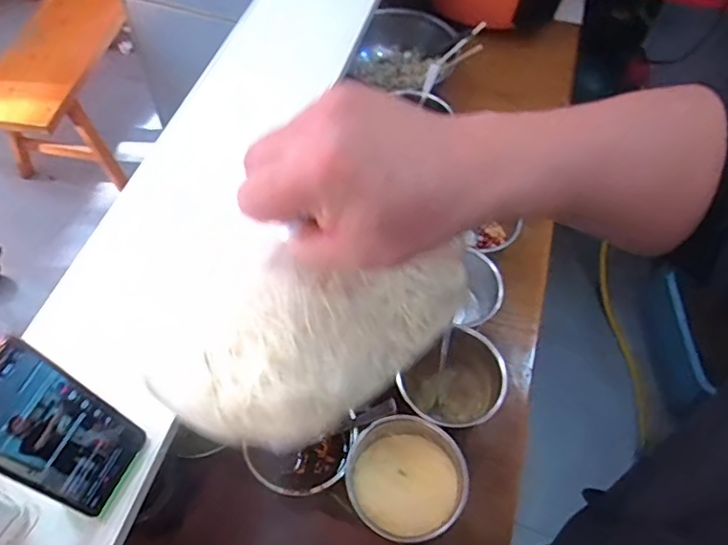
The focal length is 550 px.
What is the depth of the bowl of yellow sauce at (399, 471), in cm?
64.4
